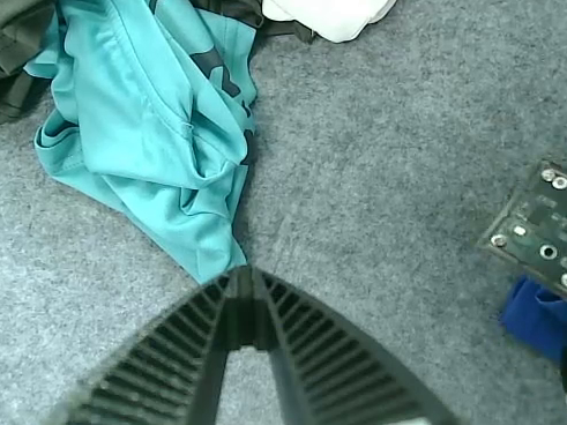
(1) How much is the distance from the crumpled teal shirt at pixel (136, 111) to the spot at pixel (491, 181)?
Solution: About 204 mm.
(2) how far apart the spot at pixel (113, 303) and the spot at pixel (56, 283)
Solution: About 37 mm.
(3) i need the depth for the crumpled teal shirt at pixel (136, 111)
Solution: About 280 mm.
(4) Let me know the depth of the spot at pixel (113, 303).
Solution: About 306 mm.
